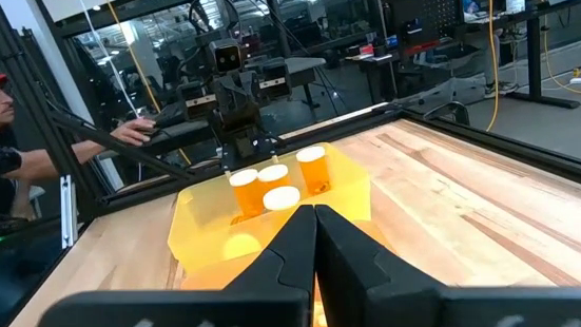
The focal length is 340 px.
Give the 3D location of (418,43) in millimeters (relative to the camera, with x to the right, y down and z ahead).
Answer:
(818, -768, 2181)

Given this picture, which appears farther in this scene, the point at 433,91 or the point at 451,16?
the point at 433,91

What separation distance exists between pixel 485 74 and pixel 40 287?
378.6 centimetres

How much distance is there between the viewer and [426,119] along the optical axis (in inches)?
26.35

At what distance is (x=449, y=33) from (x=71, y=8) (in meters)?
3.068

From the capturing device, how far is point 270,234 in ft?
1.278

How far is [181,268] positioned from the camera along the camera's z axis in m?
0.446

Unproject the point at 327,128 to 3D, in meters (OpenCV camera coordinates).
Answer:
(0.086, -0.083, 0.800)

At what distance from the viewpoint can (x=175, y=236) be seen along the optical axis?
1.352 ft

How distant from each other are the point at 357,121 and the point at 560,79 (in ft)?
10.801

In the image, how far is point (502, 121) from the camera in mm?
2586

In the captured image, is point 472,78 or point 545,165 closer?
point 545,165

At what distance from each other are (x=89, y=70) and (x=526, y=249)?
3767 mm

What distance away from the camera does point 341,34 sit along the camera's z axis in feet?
11.615

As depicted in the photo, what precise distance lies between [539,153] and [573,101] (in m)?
2.750

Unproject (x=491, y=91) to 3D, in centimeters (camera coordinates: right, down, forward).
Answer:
(189.3, -68.0, 320.5)

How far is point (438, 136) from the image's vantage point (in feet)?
2.027

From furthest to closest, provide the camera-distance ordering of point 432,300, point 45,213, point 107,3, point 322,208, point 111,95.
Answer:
point 111,95, point 107,3, point 45,213, point 322,208, point 432,300

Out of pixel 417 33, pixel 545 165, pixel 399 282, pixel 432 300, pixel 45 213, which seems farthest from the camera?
pixel 417 33

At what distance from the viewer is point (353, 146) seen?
0.686 m

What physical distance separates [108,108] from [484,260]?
3.731 metres

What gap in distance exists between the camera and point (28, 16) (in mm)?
2750

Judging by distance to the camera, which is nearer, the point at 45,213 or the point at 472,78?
the point at 45,213
